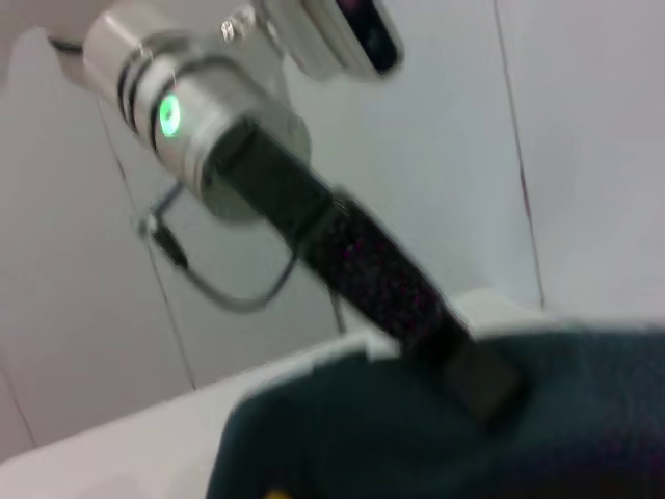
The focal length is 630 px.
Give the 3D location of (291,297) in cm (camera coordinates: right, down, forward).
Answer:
(-11.6, 11.3, 152.7)

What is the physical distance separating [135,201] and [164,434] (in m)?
0.858

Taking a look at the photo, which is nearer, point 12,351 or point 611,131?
point 611,131

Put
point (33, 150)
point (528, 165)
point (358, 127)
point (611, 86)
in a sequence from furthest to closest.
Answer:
point (33, 150) > point (358, 127) > point (528, 165) > point (611, 86)

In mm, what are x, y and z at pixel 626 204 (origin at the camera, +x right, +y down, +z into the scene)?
(227, -37, 503)

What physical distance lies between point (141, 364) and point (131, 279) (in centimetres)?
21.0

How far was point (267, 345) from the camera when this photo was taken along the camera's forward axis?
1.547m

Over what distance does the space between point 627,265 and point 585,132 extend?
0.115 meters

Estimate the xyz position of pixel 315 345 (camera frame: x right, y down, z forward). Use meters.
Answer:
(-0.060, 0.236, 1.573)

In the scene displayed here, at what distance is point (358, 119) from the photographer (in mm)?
941

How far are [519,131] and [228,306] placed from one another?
1030 millimetres

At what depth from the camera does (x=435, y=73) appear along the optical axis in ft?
2.300

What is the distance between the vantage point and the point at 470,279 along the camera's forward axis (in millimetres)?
779

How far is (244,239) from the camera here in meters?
1.466

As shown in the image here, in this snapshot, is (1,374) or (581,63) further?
(1,374)

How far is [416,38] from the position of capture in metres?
0.719

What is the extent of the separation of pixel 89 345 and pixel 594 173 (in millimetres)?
1239

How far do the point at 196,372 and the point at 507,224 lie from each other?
3.455ft

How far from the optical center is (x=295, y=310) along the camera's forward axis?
1539 mm

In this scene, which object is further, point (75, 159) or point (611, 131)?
point (75, 159)

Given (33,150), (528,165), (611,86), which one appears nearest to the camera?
(611,86)

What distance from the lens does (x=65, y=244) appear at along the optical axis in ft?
4.525

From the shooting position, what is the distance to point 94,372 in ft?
4.802
